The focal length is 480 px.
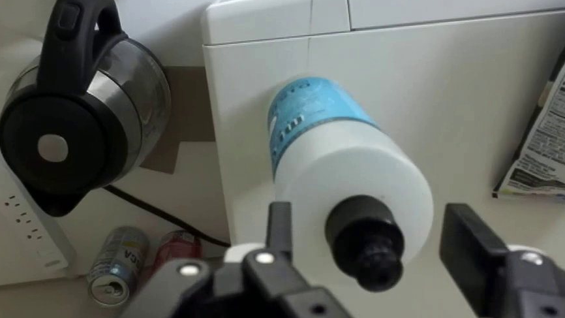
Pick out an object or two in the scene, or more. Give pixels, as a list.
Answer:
- bottle [315, 140]

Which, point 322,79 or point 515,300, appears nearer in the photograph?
point 515,300

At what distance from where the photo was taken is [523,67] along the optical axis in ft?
1.159

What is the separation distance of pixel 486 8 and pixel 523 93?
7.1cm

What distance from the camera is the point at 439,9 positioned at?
1.097 feet

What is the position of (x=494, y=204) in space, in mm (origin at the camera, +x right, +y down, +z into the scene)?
(174, 38, 394)

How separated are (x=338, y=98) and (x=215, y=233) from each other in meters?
0.502

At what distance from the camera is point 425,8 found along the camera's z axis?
0.333m

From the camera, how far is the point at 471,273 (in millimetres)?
145

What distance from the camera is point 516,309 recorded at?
0.322 ft

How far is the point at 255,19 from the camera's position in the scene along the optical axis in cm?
32.7

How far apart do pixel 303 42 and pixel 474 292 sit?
0.231 m

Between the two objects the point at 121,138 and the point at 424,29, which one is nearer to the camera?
the point at 424,29

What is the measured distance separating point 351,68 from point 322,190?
0.174 metres

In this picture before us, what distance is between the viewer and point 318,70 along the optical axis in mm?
342

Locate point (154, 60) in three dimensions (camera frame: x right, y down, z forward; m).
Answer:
(-0.159, -0.122, 0.598)

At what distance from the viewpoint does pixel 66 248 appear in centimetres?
70.6

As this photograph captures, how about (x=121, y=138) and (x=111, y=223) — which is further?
(x=111, y=223)
